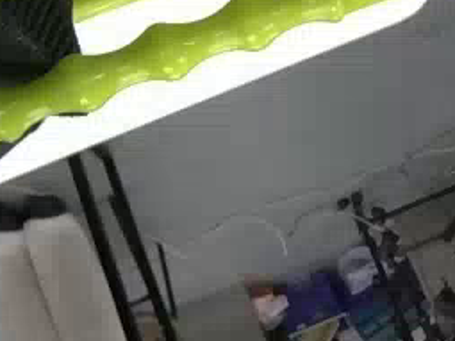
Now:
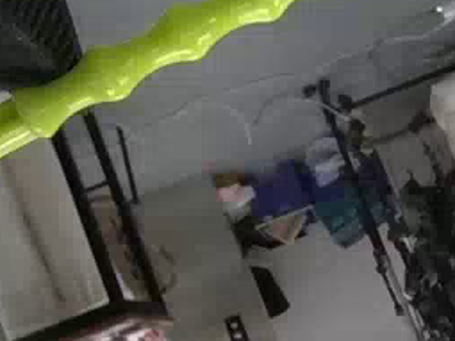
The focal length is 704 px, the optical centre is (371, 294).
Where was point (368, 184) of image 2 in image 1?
[400, 291]
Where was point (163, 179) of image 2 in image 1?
[200, 291]
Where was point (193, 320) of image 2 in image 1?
out of view
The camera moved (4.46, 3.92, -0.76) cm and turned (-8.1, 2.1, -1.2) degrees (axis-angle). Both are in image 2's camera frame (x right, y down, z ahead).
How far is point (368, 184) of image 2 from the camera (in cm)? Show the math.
Match in image 1: (400, 291)
Lens distortion: small
Corrected for the turn = (400, 291) rotated by (8.1, -2.1, 1.2) degrees = (375, 191)
Disparity in x = 375 - 368 = 7 px, too small to triangulate
Estimated depth ≈ 370.7 cm
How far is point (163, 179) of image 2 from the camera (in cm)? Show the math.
Match in image 1: (200, 291)
Lens distortion: small
Corrected for the turn = (200, 291) rotated by (8.1, -2.1, 1.2) degrees = (171, 186)
Disparity in x = 171 - 163 = 8 px, too small to triangulate
Estimated depth ≈ 360.1 cm
